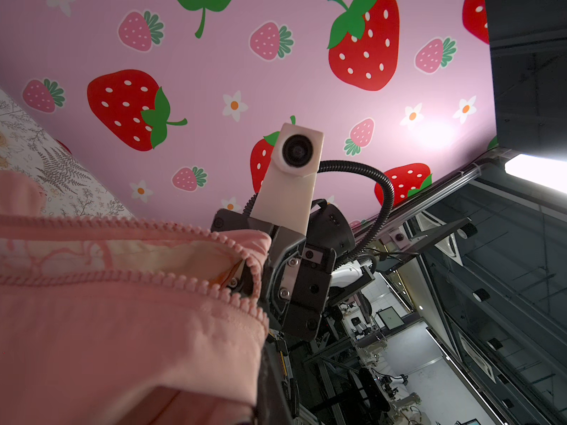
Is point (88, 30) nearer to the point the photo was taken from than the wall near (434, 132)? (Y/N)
Y

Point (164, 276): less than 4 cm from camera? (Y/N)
N

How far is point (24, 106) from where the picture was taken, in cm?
49.1 cm

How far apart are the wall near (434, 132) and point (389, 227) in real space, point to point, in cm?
27.5 cm

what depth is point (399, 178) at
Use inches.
30.1 in

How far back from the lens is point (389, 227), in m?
0.804 m

